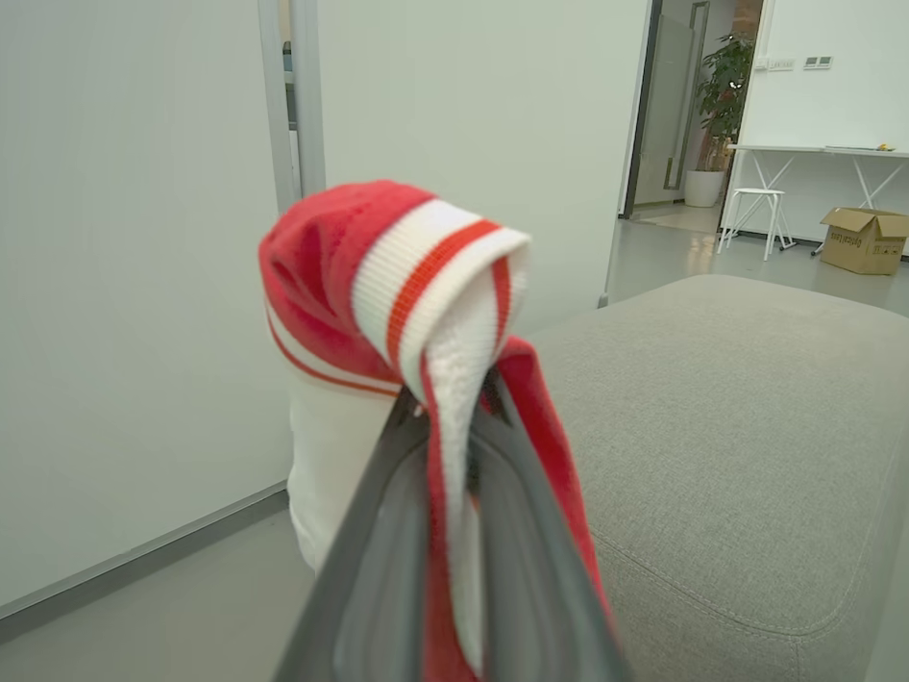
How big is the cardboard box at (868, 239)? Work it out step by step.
True span ≈ 35.5 cm
Endpoints: (866, 274), (871, 209)
Span in pixels = sqrt((871 - 866)^2 + (274 - 209)^2) = 65 px
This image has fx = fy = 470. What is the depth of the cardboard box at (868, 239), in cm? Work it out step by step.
Depth = focal length * true span / span in pixels = 470 * 35.5 / 65 = 256.7 cm
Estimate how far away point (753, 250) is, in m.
3.224
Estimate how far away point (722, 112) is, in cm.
429.0
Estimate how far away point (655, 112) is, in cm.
407.0
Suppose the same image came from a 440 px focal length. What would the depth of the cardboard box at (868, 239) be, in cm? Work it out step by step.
Depth = focal length * true span / span in pixels = 440 * 35.5 / 65 = 240.3 cm
